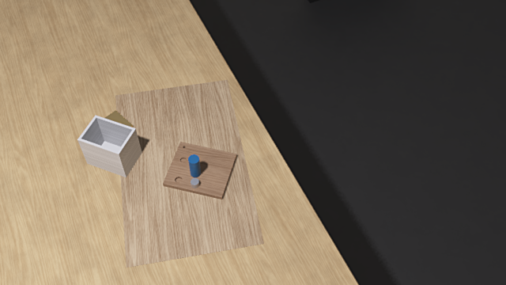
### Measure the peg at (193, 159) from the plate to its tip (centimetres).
5.2

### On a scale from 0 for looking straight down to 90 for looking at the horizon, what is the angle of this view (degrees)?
37

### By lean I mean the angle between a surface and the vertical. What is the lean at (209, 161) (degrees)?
90

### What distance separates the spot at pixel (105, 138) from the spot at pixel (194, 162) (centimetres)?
22.9

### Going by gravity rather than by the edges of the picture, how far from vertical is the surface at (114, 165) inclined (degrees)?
0

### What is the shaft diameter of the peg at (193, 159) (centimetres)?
2.2

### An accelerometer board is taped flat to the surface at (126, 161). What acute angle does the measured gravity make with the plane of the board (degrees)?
0

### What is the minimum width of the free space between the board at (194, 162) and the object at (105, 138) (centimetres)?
7.4

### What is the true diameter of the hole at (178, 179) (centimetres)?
1.5

